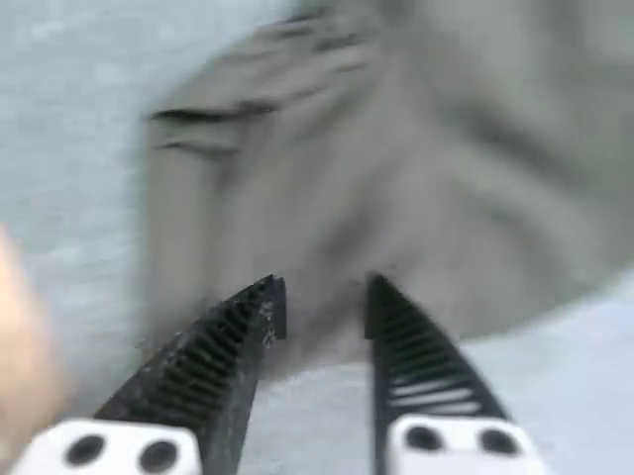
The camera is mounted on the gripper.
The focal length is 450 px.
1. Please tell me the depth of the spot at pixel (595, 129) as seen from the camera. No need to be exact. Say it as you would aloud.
twenty centimetres
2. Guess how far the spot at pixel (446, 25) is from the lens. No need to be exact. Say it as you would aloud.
fifteen centimetres
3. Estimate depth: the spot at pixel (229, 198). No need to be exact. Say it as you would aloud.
fourteen centimetres
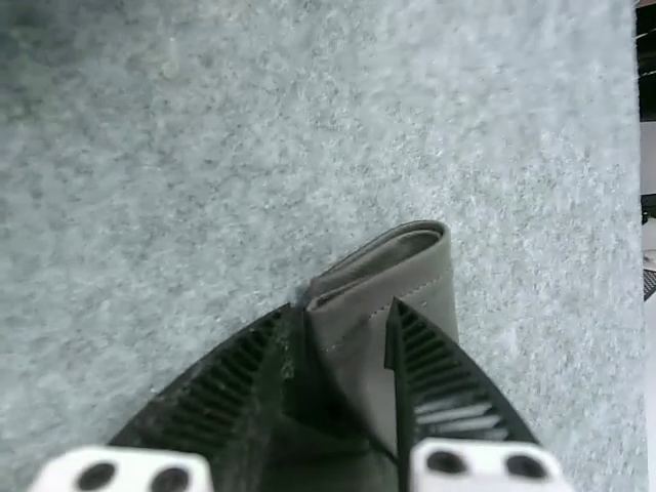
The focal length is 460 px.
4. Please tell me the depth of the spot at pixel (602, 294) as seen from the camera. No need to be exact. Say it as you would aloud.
twenty-two centimetres
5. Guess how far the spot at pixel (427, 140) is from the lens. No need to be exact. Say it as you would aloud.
sixteen centimetres
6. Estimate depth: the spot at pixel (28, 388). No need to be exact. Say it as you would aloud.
eleven centimetres
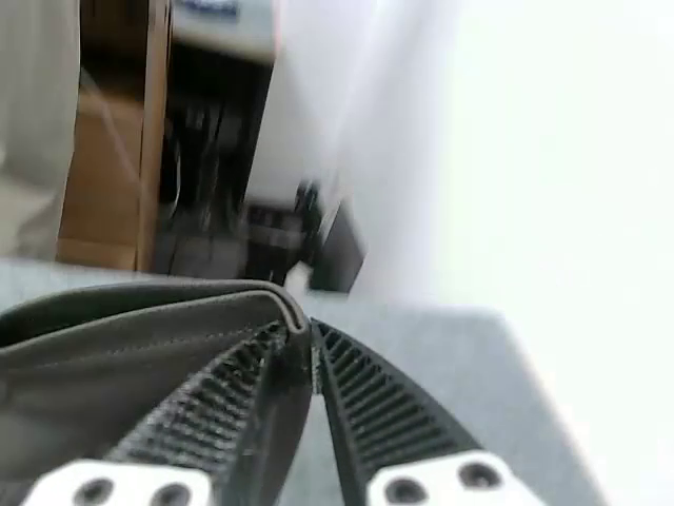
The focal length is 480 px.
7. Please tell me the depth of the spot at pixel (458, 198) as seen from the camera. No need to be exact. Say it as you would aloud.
eighty-two centimetres
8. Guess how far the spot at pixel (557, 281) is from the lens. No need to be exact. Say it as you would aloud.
sixty-one centimetres
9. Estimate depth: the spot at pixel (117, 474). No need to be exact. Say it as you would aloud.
seven centimetres
